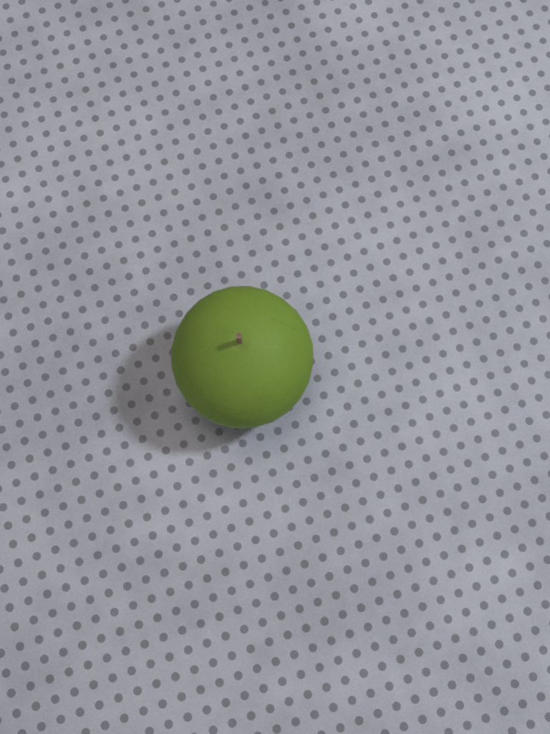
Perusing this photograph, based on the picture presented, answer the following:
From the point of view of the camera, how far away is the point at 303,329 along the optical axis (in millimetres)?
336

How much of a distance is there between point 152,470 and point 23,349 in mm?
92

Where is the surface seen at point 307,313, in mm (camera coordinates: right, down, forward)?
(17, -27, 384)

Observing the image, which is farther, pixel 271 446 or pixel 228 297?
pixel 271 446

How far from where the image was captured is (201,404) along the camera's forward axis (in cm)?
33.0

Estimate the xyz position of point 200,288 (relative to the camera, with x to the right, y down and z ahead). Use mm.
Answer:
(-39, -41, 387)

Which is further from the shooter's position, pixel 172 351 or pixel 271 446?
pixel 271 446

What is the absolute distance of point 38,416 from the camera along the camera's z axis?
0.373 m

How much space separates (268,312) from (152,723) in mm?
196

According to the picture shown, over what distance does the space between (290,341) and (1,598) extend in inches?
7.30

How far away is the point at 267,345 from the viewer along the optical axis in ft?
1.048

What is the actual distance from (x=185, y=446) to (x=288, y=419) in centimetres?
5.3

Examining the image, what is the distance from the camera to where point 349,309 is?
15.14 inches

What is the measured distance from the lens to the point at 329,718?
0.344m

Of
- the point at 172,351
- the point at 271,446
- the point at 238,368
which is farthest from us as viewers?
the point at 271,446

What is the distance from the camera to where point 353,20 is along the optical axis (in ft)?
1.377

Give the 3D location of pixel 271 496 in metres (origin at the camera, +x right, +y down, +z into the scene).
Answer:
(-0.002, 0.063, 0.365)

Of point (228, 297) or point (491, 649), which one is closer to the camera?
point (228, 297)

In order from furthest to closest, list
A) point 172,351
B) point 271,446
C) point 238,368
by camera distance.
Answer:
1. point 271,446
2. point 172,351
3. point 238,368

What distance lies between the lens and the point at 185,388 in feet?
1.087

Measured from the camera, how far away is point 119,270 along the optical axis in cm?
38.9

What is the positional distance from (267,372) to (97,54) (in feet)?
0.729

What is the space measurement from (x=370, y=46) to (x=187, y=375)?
8.80 inches
